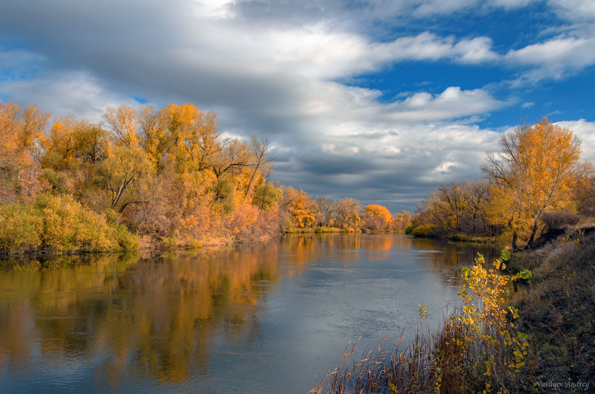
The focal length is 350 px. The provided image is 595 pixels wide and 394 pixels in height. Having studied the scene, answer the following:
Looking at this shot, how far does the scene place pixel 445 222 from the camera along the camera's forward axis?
2512 inches

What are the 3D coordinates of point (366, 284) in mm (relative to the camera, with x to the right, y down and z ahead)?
(3211, 4110, 16406)

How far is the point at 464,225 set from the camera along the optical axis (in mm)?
58000

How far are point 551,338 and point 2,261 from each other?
25.7 metres

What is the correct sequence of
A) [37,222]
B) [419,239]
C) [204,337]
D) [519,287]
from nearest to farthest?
[204,337] < [519,287] < [37,222] < [419,239]

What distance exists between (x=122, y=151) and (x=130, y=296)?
66.0 feet

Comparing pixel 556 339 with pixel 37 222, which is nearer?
pixel 556 339

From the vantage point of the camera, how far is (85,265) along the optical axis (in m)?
20.2

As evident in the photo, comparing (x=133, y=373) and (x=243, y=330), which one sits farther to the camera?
(x=243, y=330)

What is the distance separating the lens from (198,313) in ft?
36.4

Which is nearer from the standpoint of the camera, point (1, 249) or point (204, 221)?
point (1, 249)

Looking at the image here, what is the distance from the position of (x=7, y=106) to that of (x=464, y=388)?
43024 millimetres

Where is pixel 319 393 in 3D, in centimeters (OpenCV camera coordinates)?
(31, 281, 500)

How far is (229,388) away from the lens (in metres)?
6.37

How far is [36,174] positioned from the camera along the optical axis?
25.1 m

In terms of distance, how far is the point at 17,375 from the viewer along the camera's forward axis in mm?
6613

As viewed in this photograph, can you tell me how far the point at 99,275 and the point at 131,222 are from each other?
1405cm

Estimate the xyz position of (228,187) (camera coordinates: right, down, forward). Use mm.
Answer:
(-7386, -1012, 37562)

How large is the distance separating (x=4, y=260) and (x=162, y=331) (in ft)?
58.0

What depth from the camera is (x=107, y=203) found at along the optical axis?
28.5 meters

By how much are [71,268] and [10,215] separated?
545 cm

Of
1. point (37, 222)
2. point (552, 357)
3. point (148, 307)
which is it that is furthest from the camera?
point (37, 222)

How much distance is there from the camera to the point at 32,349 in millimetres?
7816
